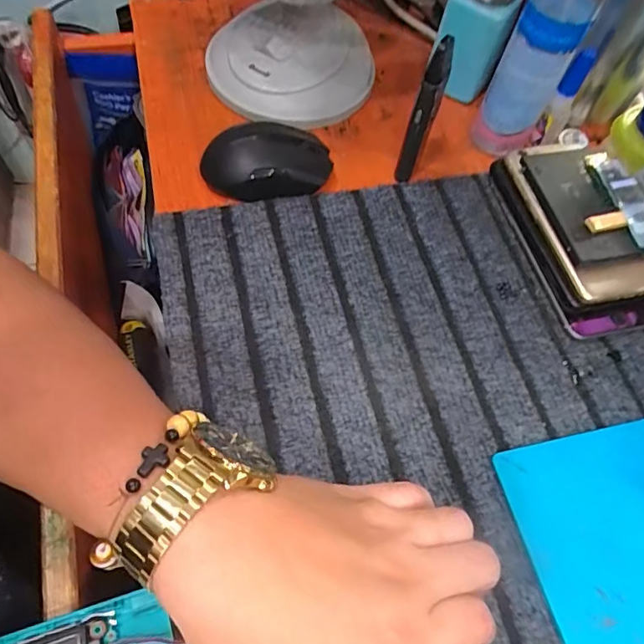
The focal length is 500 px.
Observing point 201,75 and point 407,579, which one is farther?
point 201,75

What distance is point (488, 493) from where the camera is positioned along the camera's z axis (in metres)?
0.301

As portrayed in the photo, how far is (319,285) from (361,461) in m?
0.130

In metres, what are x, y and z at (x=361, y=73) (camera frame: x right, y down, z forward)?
(0.035, -0.223, 0.463)

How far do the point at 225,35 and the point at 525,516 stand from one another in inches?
19.44

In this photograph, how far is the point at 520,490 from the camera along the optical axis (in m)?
0.302

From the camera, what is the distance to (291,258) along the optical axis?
37.4 centimetres

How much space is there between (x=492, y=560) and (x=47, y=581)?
9.10 inches

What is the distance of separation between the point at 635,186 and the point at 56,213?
17.22 inches

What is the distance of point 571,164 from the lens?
39.8 cm

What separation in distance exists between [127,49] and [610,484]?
60.6 cm

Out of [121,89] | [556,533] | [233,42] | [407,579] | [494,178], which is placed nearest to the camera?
[407,579]

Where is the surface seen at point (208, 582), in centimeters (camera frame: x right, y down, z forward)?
(-4.2, 9.7, 17.8)

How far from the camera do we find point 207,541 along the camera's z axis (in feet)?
0.596

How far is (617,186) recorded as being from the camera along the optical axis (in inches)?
15.01

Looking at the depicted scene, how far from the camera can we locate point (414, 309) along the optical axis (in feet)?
1.185

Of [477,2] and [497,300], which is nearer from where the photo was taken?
[497,300]

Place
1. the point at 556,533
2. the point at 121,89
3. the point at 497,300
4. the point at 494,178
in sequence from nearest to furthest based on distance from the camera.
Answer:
the point at 556,533, the point at 497,300, the point at 494,178, the point at 121,89

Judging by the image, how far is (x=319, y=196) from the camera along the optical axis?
406 millimetres

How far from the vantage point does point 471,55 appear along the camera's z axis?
0.454m

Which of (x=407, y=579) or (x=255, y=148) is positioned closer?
(x=407, y=579)

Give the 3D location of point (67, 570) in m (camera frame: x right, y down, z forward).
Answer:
(-0.139, 0.136, 0.260)

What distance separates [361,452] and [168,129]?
0.315 metres
